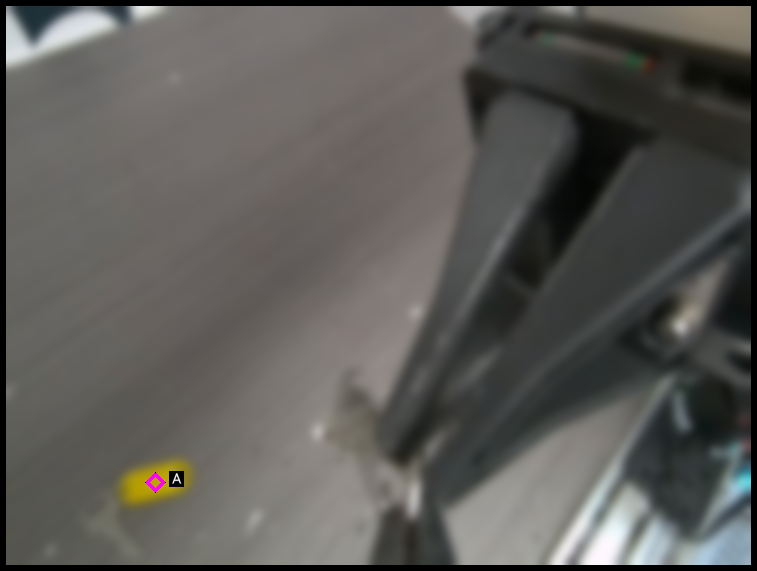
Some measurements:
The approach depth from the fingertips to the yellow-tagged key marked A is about 18cm.
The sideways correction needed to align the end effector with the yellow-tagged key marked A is 19cm left.
